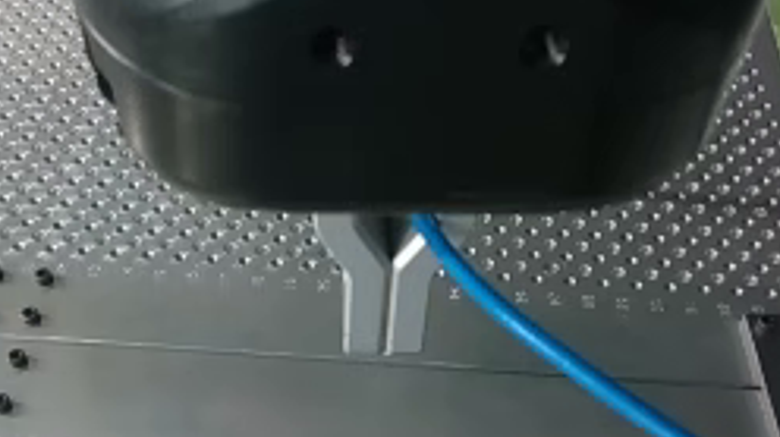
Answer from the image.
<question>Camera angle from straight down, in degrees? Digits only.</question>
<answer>45</answer>
